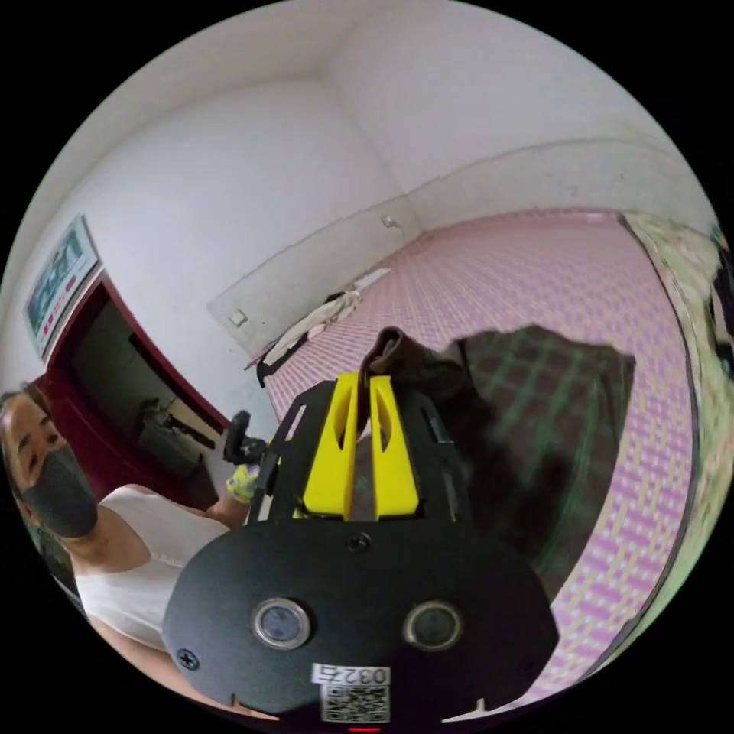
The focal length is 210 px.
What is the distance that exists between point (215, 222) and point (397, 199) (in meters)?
1.537

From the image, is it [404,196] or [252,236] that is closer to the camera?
[252,236]

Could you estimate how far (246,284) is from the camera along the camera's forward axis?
1.238 metres

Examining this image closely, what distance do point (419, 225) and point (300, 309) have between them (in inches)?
56.42

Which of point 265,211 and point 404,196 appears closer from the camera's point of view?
point 265,211

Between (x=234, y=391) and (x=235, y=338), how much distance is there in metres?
0.377

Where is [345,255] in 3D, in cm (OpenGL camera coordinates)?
(-15.6, 93.5, -152.5)

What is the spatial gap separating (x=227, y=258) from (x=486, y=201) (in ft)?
6.227

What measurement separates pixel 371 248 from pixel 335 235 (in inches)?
13.05

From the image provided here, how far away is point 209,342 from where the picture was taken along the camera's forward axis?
1213 mm

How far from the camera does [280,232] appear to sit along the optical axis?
1.242 m

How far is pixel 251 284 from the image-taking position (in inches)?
49.47

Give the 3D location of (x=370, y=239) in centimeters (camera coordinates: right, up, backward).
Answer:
(4.4, 113.3, -158.8)

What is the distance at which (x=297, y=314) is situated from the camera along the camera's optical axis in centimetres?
147.7

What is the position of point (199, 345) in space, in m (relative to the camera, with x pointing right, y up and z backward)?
(-1.109, 0.204, -1.176)

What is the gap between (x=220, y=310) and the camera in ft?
3.923

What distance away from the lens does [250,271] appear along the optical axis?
122.6 centimetres

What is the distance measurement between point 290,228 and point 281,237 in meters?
0.095

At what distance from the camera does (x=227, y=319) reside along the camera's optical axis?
1236 mm

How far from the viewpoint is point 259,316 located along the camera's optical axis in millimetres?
1341

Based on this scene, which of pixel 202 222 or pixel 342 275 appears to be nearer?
pixel 202 222
